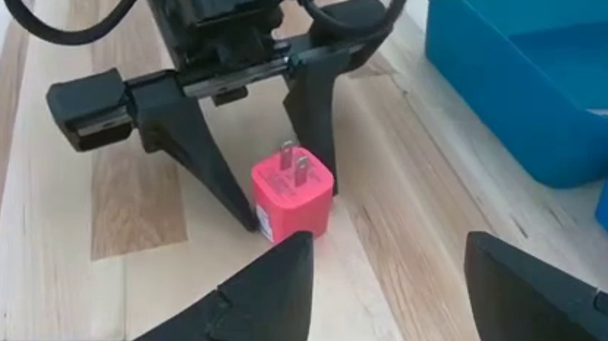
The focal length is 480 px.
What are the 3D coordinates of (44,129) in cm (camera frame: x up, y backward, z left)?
(2.6, -30.8, 16.0)

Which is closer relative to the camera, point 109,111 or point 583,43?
point 109,111

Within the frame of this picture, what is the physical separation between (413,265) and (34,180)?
216 mm

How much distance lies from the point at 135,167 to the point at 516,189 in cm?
23.3

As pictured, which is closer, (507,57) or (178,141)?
(178,141)

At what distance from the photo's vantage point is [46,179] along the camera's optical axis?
0.920 feet

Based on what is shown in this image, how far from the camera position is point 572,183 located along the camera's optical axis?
0.282m

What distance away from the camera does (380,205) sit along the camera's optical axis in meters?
0.276

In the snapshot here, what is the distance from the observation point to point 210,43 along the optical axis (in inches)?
9.66

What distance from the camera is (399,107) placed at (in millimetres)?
339

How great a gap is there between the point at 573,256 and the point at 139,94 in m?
0.246

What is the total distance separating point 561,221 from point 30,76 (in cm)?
36.3

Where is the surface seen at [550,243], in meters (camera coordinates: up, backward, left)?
(-0.042, -0.261, -0.142)

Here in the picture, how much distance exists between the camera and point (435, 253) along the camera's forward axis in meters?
0.254

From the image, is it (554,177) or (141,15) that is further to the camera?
(141,15)

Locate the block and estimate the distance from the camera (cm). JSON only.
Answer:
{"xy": [293, 195], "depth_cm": 22.8}

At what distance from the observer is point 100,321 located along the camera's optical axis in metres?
0.224

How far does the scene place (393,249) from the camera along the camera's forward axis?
0.838ft
